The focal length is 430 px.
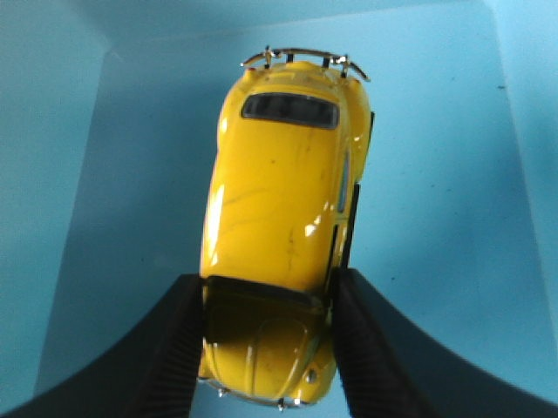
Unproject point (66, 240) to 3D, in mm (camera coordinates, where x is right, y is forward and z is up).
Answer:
(-119, 242, -29)

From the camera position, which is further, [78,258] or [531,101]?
[78,258]

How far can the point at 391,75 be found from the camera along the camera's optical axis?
0.228m

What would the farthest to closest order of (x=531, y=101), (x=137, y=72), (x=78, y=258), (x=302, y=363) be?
1. (x=137, y=72)
2. (x=78, y=258)
3. (x=531, y=101)
4. (x=302, y=363)

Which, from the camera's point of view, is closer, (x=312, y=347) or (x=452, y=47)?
(x=312, y=347)

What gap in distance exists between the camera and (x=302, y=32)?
25.5 cm

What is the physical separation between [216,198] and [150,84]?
0.186 m

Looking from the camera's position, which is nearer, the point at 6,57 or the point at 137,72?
the point at 6,57

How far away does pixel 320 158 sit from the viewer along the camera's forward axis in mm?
105

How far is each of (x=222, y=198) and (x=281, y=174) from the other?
0.63 inches

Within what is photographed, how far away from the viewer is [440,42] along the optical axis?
0.743ft

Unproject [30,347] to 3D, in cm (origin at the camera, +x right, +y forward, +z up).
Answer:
(-12.6, 21.8, -8.0)

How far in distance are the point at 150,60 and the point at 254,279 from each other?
0.218 m

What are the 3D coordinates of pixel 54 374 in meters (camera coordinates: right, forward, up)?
(-0.115, 0.219, -0.094)

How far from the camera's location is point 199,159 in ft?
0.790

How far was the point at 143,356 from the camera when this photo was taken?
74 mm

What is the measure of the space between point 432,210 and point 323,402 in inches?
3.90

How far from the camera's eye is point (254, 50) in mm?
260

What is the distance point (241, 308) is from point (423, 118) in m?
0.152

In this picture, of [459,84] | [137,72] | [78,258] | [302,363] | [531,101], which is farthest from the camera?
[137,72]

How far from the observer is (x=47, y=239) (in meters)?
0.229

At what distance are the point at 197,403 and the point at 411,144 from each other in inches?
6.30

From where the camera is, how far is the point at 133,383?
6.7cm
